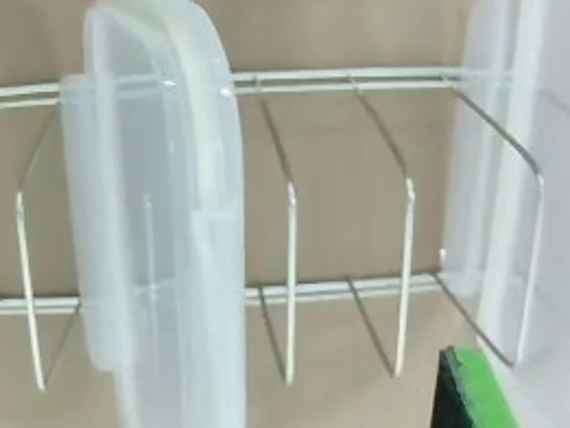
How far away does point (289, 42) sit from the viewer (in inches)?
11.86

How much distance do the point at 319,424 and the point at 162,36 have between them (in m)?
0.246

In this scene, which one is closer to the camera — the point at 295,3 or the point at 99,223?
the point at 295,3

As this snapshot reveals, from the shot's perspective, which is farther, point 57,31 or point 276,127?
point 276,127

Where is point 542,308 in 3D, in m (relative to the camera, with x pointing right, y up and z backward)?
(0.096, -0.035, -0.286)

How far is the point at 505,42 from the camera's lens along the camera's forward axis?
28.3cm

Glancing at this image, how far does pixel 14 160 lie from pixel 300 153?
0.114m

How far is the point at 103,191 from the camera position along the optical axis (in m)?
0.312

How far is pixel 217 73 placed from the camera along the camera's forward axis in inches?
6.24

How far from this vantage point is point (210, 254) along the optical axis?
153mm

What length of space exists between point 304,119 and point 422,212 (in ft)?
0.213

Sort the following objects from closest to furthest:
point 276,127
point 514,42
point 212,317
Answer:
point 212,317 → point 514,42 → point 276,127

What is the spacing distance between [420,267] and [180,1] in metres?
0.202

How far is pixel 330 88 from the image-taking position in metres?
0.304

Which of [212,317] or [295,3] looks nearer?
[212,317]

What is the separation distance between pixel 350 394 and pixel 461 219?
0.320 feet

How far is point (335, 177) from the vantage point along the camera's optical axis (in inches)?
12.67

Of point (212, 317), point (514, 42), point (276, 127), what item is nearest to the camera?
point (212, 317)

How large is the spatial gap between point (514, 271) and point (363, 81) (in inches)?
3.74

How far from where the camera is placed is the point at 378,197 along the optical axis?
1.073ft

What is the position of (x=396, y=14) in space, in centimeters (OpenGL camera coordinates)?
(4.4, 7.7, -30.2)

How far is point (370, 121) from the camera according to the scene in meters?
0.315

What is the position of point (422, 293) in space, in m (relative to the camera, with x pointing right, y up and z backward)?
(0.060, -0.035, -0.344)
